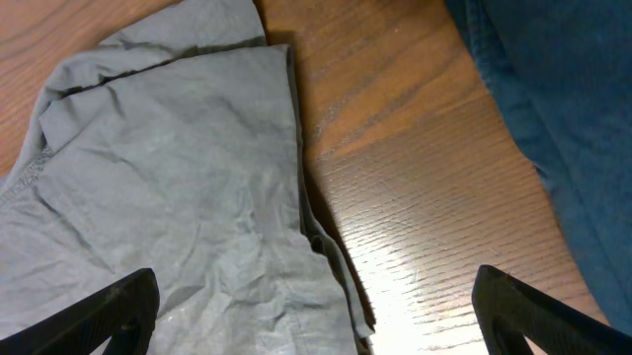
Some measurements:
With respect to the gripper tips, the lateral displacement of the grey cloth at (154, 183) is 13.9 cm left.
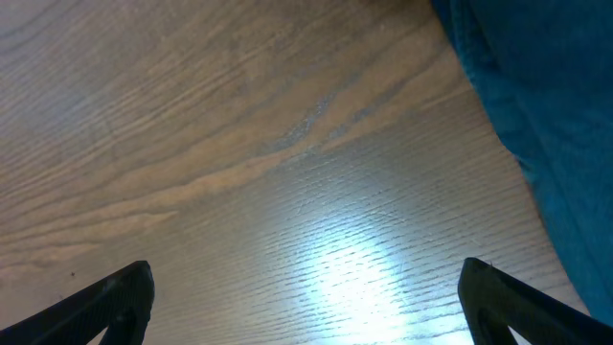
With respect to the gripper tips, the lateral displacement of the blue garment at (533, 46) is 12.7 cm right.
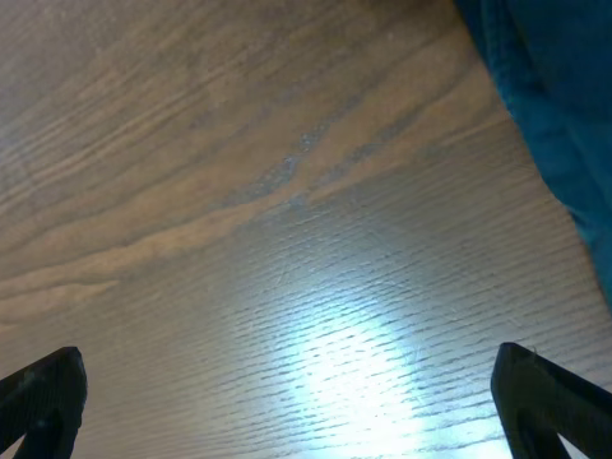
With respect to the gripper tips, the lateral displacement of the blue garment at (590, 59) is 12.7 cm right.
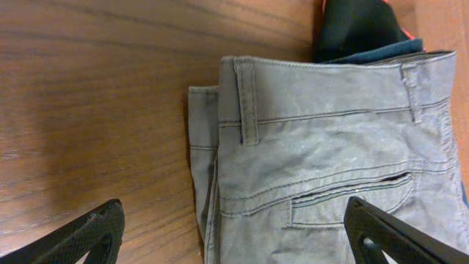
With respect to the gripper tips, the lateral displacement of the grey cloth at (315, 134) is 5.6 cm right.
